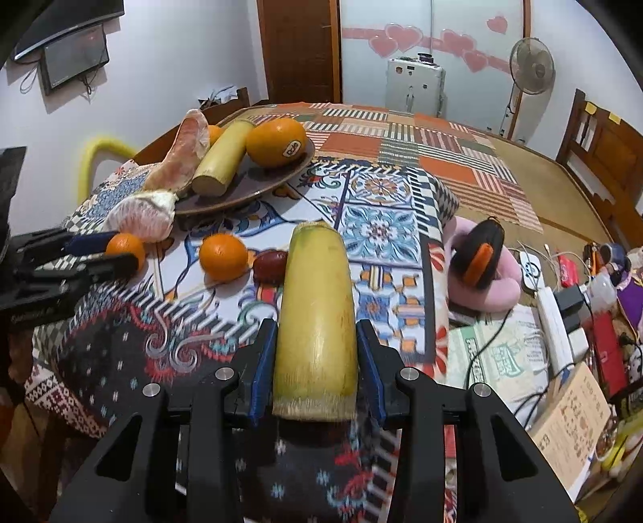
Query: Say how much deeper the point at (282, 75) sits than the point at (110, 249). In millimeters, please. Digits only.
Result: 1950
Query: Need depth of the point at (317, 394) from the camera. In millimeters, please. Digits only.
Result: 86
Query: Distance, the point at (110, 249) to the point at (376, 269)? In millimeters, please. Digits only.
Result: 207
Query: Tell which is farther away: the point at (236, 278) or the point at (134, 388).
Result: point at (236, 278)
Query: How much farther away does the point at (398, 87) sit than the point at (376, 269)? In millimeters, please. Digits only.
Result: 1070
